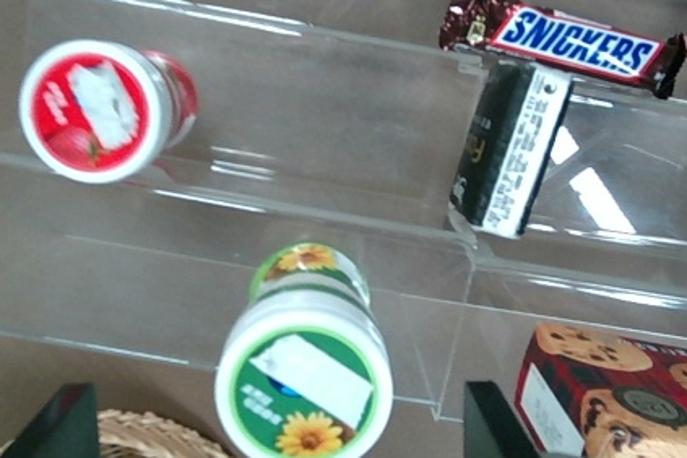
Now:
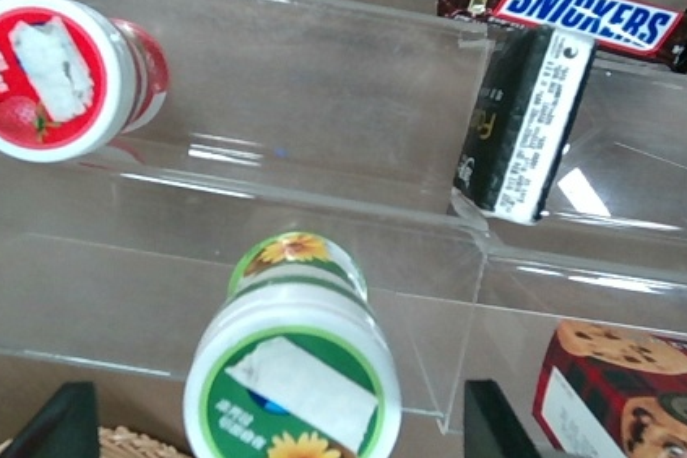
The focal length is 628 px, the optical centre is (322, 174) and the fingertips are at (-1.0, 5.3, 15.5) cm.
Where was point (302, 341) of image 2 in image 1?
[312, 338]
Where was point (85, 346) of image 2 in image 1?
[125, 339]
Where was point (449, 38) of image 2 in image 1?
[447, 68]
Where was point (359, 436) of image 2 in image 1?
[358, 416]
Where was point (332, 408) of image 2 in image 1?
[336, 393]
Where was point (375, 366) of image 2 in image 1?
[372, 360]
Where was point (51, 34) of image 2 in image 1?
[102, 76]
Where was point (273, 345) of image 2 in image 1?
[289, 341]
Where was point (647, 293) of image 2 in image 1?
[620, 299]
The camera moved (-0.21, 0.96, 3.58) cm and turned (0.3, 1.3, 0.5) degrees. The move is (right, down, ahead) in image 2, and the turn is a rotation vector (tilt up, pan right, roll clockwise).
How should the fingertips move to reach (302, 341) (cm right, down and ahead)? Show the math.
Match in image 1: (312, 338)
Lens distortion: small
Corrected for the turn = (312, 338) rotated by (-0.3, -1.3, -0.5) degrees = (299, 342)
Shift in x = 299 - 302 = -3 px, too small to triangulate
Depth ≈ 15.2 cm
Right of the camera = (x - centre x) · depth / focal length = (302 - 322) · 15.2 / 628 = -0.5 cm
Down from the camera = (y - centre y) · depth / focal length = (341 - 174) · 15.2 / 628 = 4.0 cm
Offset = (right, down, depth) - fingertips = (-0.5, 4.0, 15.2) - (-1.0, 5.3, 15.5) = (0.5, -1.3, -0.3) cm
Between the fingers? maybe
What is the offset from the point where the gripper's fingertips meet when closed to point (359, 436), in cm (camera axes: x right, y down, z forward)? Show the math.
Match in image 1: (358, 416)
Lens distortion: small
Corrected for the turn = (358, 416) rotated by (-0.3, -1.3, -0.5) degrees = (346, 419)
Shift in y = 419 - 436 = -17 px
Pixels from centre = 419 - 174 = 245 px
Depth = (focal length · move down - pixels from centre · move ahead) / shift = (628 · 0.96 - 245 · 3.58) / (-17) = (602.88 - 877.1) / (-17) = -274.22 / (-17) = 16.1 cm
Right of the camera = (x - centre x) · depth / focal length = (359 - 322) · 16.1 / 628 = 0.9 cm
Down from the camera = (y - centre y) · depth / focal length = (436 - 174) · 16.1 / 628 = 6.7 cm
Offset = (right, down, depth) - fingertips = (0.9, 6.7, 16.1) - (-1.0, 5.3, 15.5) = (1.9, 1.4, 0.6) cm
Between the fingers? maybe
